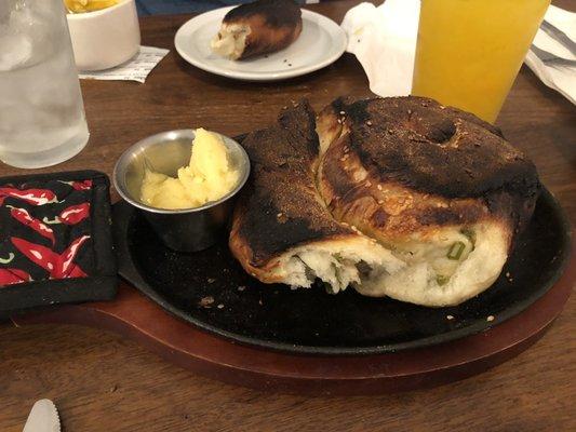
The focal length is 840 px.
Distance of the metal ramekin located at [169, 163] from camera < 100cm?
Yes.
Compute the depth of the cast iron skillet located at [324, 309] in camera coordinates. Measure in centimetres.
About 45.9cm.
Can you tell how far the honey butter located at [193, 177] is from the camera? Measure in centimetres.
Looks like 48.9cm.
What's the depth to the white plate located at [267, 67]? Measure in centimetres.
It's 69.2cm away.
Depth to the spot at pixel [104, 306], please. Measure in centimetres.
Somewhere near 45.2cm.
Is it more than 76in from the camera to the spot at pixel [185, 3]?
No.
